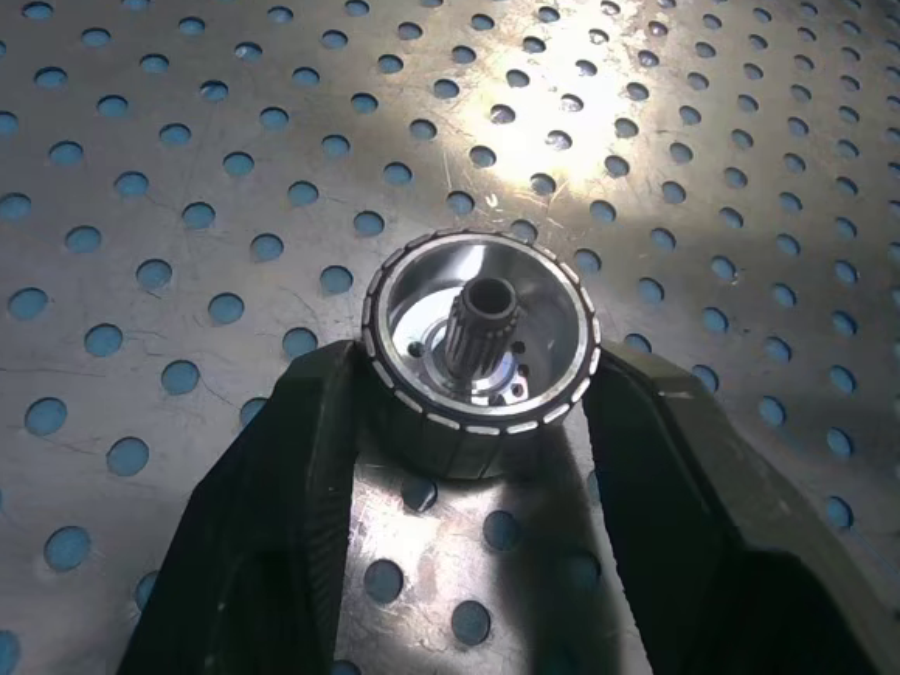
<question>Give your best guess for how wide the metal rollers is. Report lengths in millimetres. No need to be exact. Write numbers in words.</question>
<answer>eleven millimetres</answer>
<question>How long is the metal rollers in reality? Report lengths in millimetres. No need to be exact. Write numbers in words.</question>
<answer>nineteen millimetres</answer>
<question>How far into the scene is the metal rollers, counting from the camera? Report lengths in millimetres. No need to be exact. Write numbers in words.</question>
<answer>ninety-five millimetres</answer>
